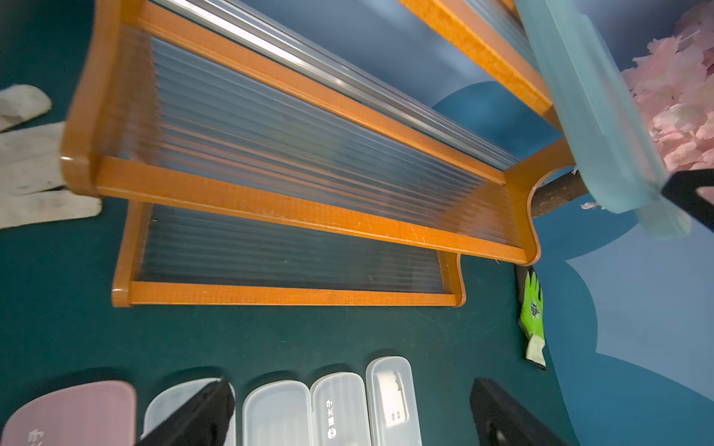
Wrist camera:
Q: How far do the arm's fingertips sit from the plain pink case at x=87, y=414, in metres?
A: 0.254 m
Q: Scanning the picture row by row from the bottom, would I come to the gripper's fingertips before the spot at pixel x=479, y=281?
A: yes
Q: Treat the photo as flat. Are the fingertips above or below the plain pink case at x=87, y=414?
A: above
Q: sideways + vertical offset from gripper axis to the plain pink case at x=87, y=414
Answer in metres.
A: left: 0.216 m, then down: 0.119 m
